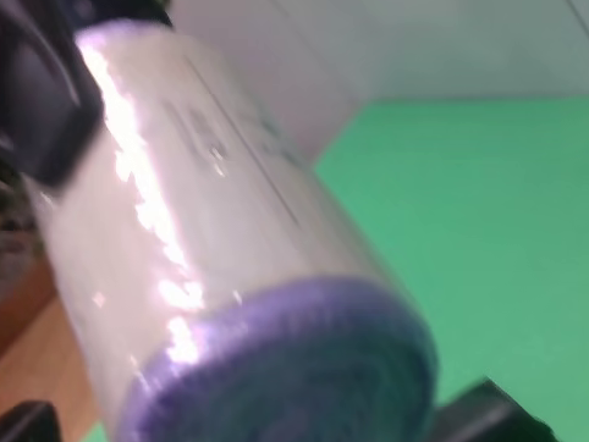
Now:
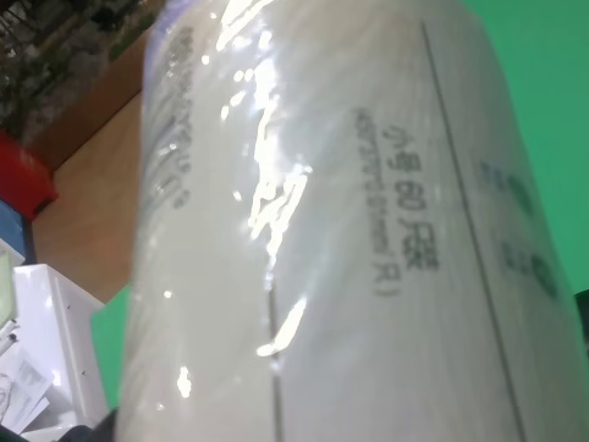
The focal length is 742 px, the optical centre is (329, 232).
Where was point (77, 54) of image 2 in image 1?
[0, 254]
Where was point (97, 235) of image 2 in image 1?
hidden
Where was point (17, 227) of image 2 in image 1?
out of view
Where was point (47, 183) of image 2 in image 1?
out of view
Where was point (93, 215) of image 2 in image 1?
hidden
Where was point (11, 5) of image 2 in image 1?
out of view
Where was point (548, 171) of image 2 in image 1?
[433, 288]
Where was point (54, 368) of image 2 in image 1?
out of view
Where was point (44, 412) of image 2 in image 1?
out of view
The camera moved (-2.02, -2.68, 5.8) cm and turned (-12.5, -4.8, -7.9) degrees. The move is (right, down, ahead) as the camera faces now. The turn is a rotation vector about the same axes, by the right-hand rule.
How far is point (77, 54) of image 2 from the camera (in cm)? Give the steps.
Same point in image 1: (0, 254)
Lens distortion: small
Without the rotation = (0, 254) rotated by (12.5, 4.8, 7.9) degrees = (76, 52)
Parallax in y = 52 - 54 = -2 px, too small to triangulate
Estimated depth ≈ 323.9 cm
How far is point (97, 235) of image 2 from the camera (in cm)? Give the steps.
Same point in image 1: hidden, so can't triangulate
Estimated depth ≈ 248.3 cm
